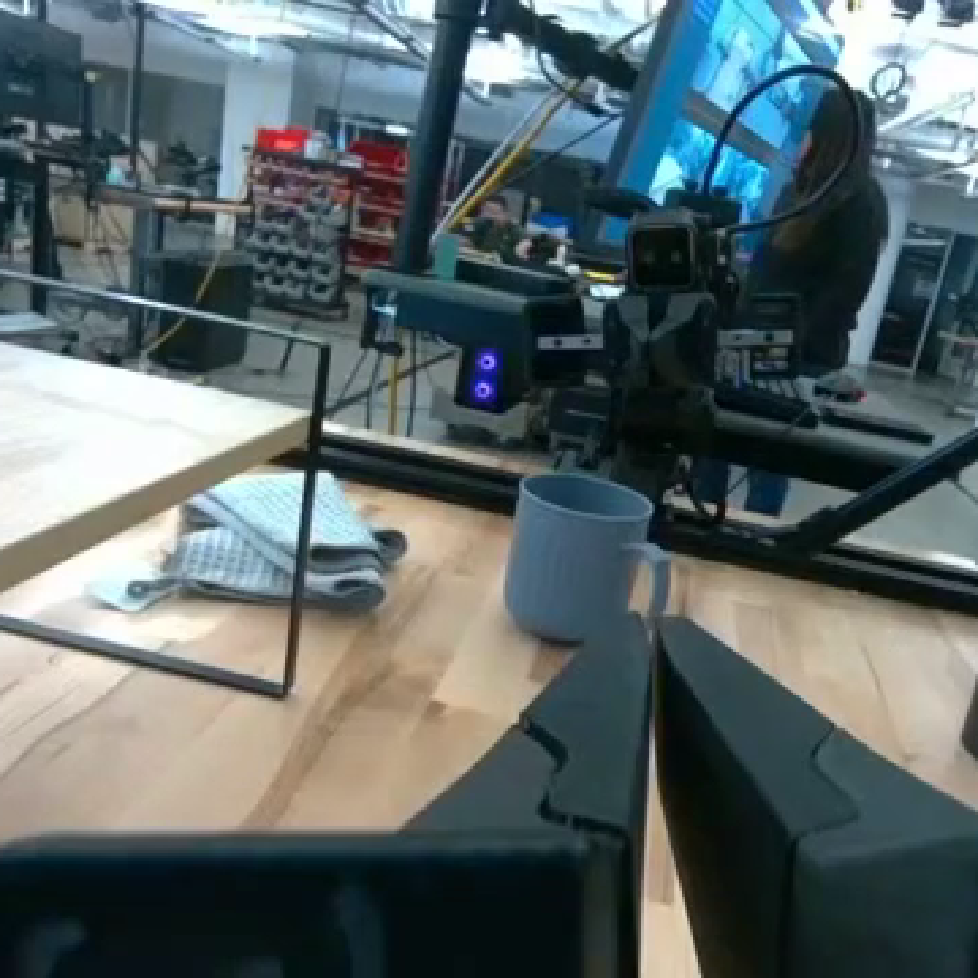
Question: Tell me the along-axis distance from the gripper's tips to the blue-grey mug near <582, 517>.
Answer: The axial distance from the jaws to the blue-grey mug near <582, 517> is 0.402 metres.

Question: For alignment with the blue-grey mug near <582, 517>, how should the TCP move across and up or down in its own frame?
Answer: Aligning the claw with the blue-grey mug near <582, 517> in the gripper's frame takes 0.004 metres left and 0.138 metres down.

